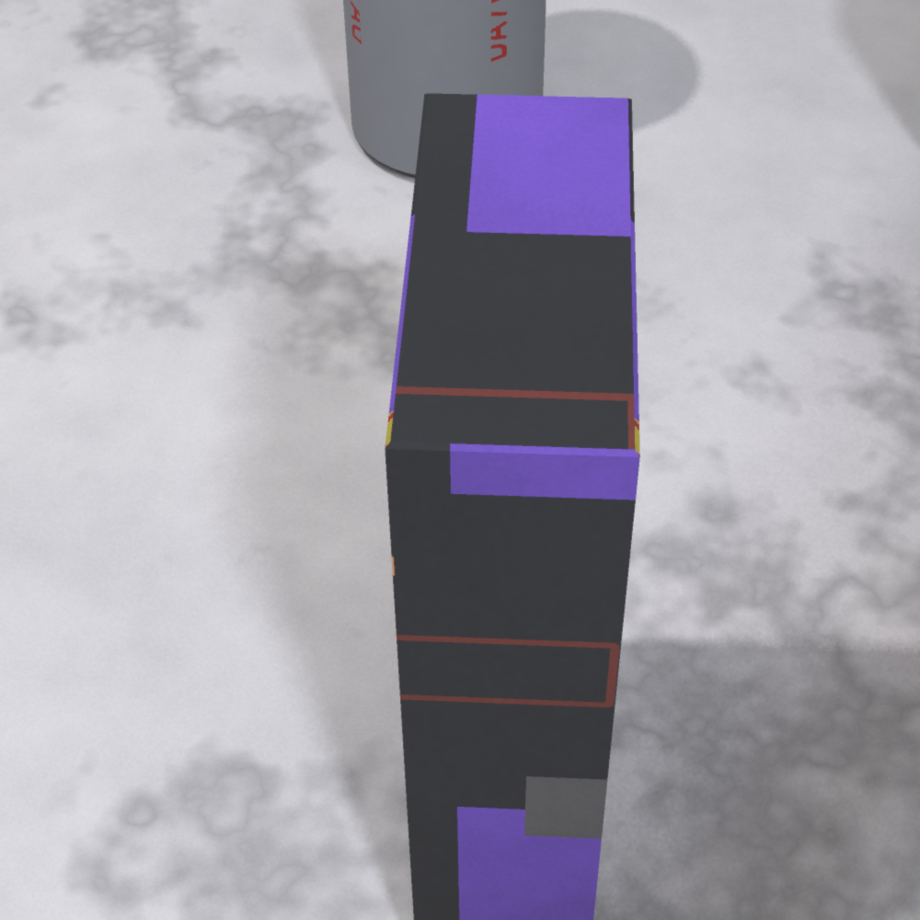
point <501, 733> camera distance:
321 mm
point <480, 691> distance from viewpoint:
311 mm
range to the box @ <513, 497>:
271 mm
point <477, 473> depth value:
267 mm
